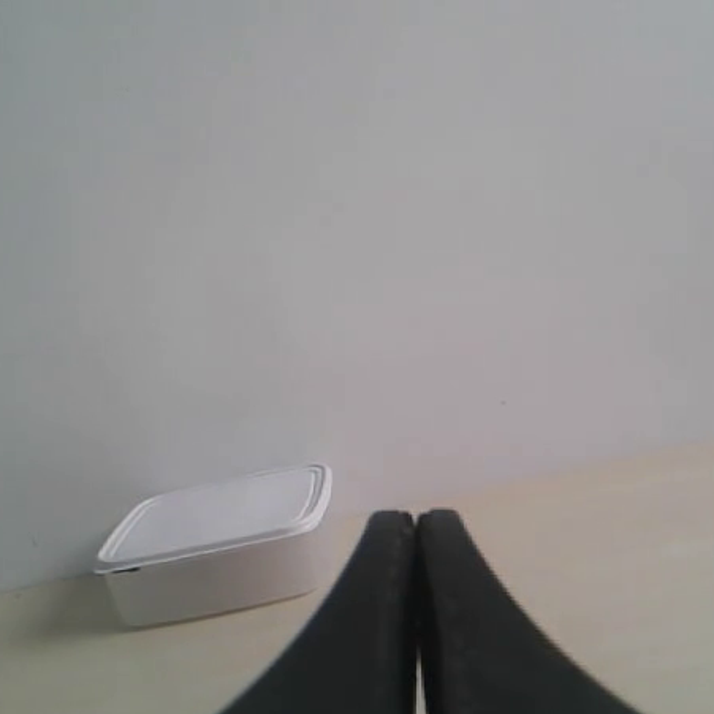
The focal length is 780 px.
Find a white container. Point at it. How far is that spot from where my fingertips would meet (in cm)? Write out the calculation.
Where the fingertips would meet: at (416, 568), depth ≈ 12.0 cm
White container: at (219, 564), depth ≈ 62.5 cm
Forward = object depth − fingertip depth = 62.5 − 12.0 = 50.5 cm
Right of the fingertips ≈ -15.1 cm
Down from the fingertips ≈ 13.8 cm
Distance = √(forward² + right² + down²) = √(50.5² + (-15.1)² + 13.8²) = 54.5 cm
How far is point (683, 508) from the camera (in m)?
0.643
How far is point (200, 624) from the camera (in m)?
0.632
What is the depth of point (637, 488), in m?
0.694
